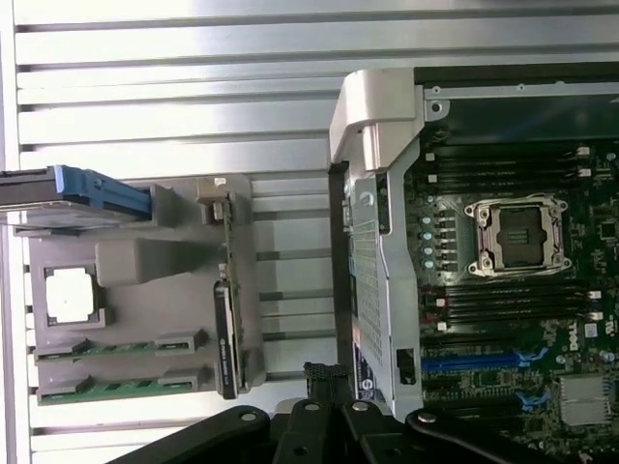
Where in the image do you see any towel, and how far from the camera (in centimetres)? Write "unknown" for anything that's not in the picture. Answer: unknown
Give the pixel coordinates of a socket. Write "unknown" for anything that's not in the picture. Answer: <518, 236>
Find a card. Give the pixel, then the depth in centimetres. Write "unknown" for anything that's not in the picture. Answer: <225, 328>, 29.6 centimetres
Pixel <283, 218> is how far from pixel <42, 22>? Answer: Around 31.4 centimetres.
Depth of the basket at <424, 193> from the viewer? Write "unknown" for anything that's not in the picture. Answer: unknown
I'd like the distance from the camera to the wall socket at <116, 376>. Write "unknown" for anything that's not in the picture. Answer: unknown
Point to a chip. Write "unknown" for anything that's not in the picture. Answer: <73, 295>
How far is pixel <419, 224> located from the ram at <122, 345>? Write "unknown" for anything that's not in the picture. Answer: 30.6 centimetres
